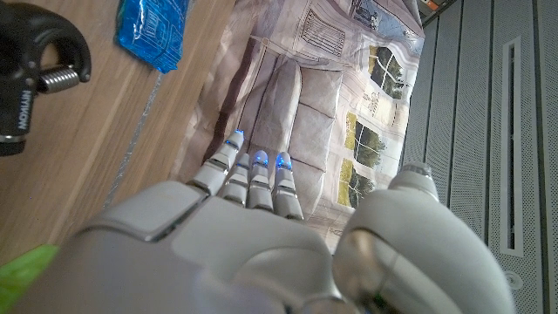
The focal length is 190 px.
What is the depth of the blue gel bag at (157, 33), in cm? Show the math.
Actual size: about 8.6 cm
Edge pixels: (118, 29), (183, 37)
Size in pixels = sqrt((183 - 118)^2 + (37 - 29)^2) = 65 px
Distance from the camera = focal length * actual size / size in pixels = 190 * 8.6 / 65 = 25.1 cm
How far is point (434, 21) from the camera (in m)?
1.852
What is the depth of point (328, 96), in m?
0.690
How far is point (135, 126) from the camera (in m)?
0.316
